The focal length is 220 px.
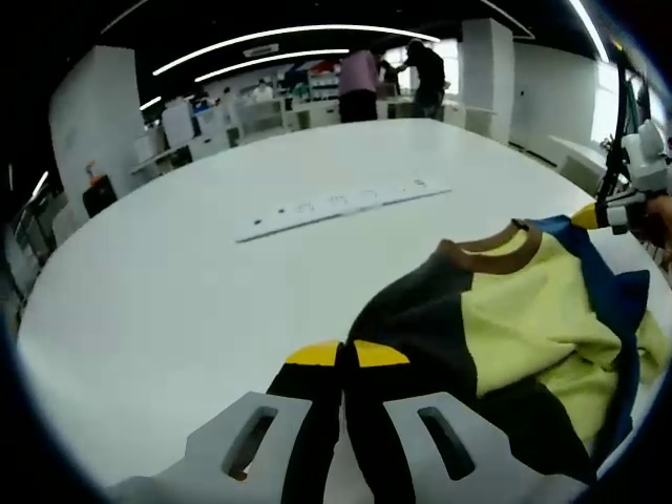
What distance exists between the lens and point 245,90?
4150 mm

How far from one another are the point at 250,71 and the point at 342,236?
6.25m

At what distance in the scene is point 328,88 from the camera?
4.42 metres

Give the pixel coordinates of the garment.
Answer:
[504,336]

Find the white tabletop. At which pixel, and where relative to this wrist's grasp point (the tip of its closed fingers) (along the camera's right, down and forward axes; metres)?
[210, 284], offset (-0.134, -0.014, 0.071)

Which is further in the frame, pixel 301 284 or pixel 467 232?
pixel 467 232

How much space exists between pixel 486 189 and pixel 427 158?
0.15 metres

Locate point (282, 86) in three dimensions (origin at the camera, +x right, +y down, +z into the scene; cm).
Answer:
(-154.5, -401.0, 432.8)

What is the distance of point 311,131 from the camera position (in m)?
0.69

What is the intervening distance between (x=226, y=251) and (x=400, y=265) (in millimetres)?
191

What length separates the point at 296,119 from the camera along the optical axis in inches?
70.99

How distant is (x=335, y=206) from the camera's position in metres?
0.28

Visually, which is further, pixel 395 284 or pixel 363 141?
pixel 363 141

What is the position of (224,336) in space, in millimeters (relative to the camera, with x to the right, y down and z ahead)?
(-97, 71, 151)

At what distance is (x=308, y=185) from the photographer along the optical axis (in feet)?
1.11

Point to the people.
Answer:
[394,79]

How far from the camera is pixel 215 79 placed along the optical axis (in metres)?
3.69

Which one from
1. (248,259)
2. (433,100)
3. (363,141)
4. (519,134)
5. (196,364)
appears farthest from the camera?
(519,134)

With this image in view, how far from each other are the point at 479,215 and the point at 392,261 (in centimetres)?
14.7

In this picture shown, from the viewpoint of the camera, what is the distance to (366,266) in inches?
7.81
